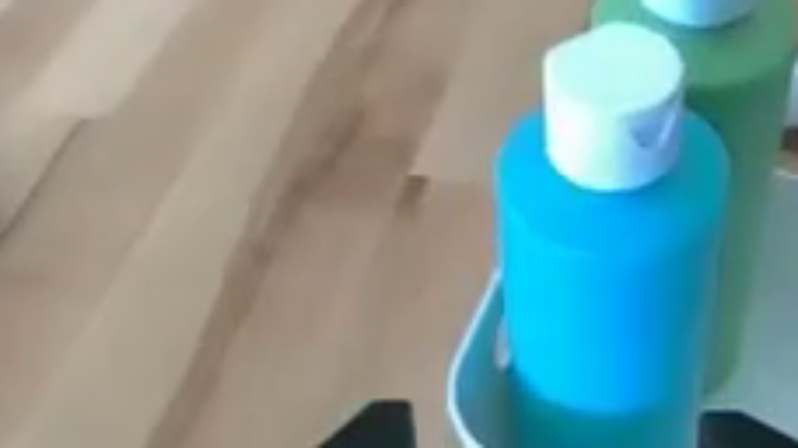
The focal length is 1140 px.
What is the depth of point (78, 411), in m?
0.379
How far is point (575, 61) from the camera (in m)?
0.221
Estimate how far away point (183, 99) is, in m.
0.474
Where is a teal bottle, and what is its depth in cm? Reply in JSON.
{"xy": [610, 159], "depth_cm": 22.3}
